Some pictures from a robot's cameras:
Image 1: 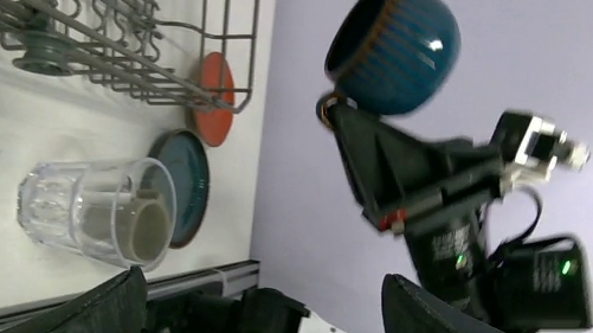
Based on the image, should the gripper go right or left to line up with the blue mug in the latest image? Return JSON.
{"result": "right"}
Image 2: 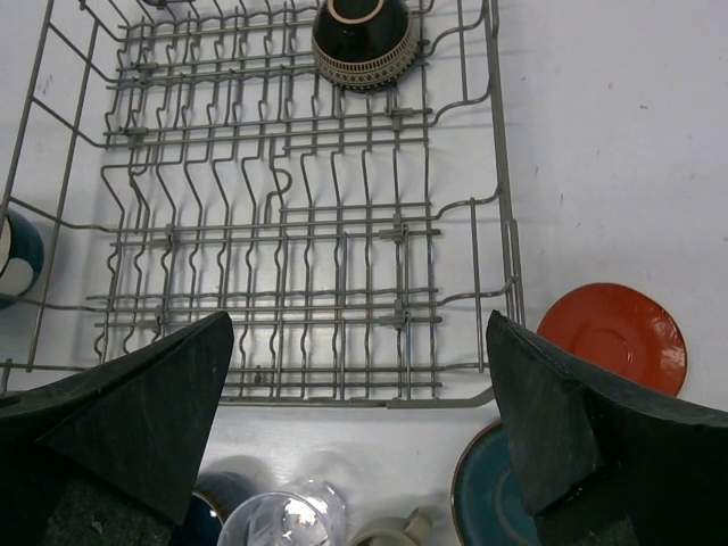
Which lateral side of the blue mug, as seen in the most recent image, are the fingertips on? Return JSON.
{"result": "right"}
